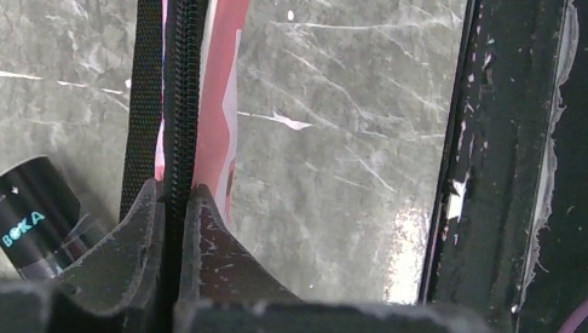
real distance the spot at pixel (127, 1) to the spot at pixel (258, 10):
10.9 cm
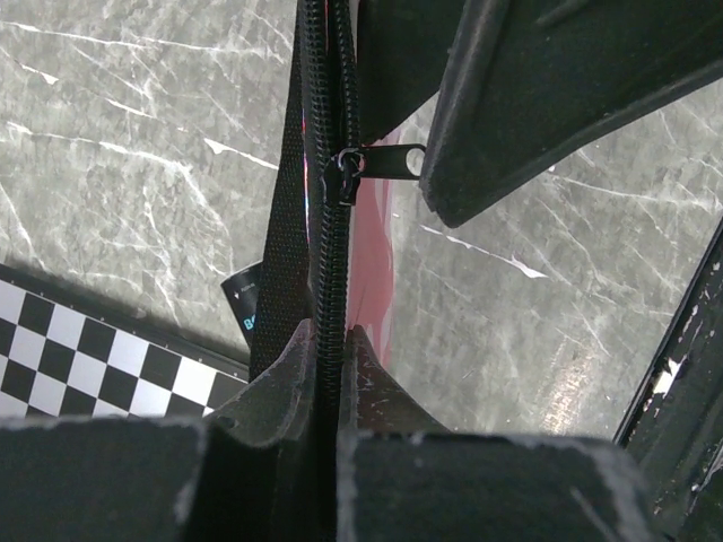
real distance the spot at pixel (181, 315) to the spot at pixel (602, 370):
37.8 cm
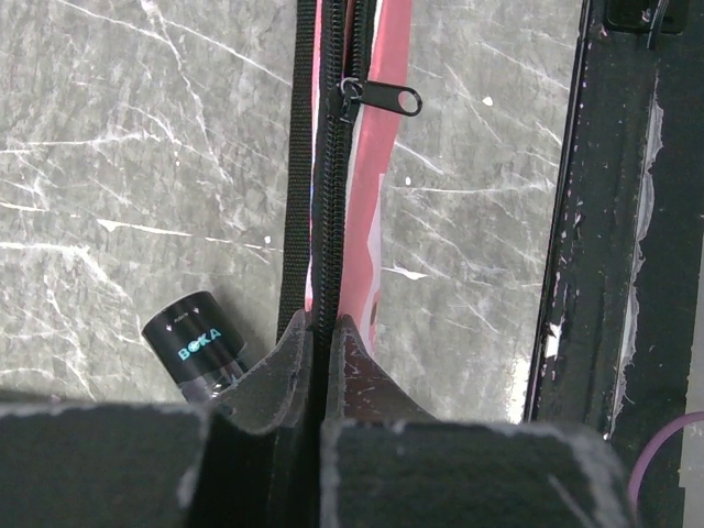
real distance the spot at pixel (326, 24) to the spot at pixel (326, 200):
4.9 cm
